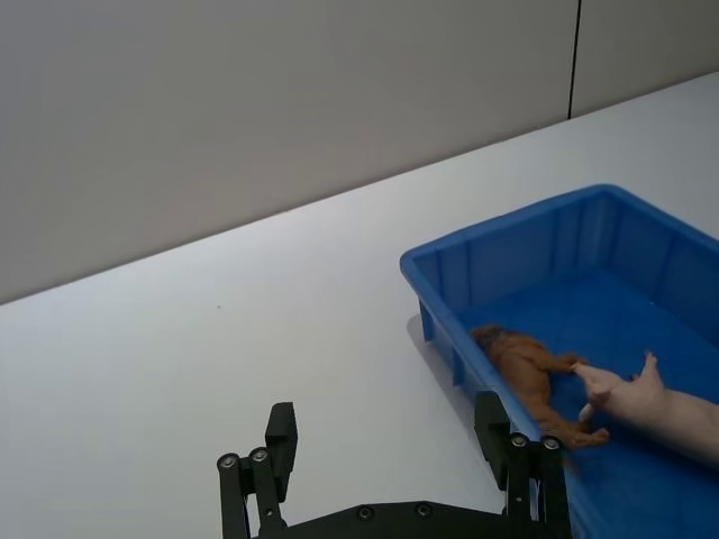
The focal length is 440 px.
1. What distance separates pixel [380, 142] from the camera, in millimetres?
525 millimetres
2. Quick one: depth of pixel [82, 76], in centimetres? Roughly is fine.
39 centimetres
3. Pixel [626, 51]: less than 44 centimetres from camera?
no
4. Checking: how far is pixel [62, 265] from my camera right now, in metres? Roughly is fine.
0.46 metres
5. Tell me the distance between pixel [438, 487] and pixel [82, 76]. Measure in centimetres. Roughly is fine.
43 centimetres
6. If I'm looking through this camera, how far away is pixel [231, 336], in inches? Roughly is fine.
14 inches
